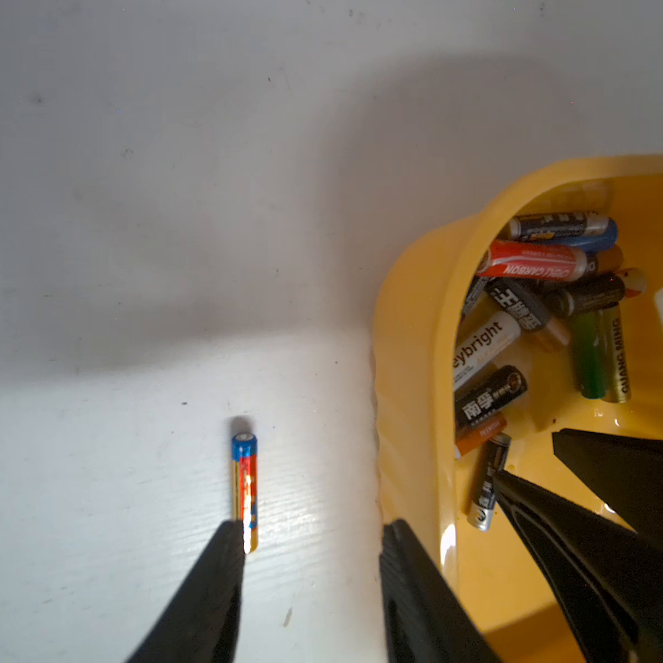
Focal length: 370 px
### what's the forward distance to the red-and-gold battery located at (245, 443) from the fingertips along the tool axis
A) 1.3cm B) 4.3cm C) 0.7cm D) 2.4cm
B

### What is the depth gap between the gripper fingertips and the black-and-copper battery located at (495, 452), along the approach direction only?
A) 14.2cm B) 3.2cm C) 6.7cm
C

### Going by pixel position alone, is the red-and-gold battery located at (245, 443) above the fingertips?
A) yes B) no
A

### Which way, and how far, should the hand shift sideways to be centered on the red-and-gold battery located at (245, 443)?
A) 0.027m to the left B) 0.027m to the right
A

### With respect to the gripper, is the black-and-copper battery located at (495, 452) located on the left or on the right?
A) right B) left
A

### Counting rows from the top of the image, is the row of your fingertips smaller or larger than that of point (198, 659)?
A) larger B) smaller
B

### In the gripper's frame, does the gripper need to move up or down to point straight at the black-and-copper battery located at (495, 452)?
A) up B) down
B

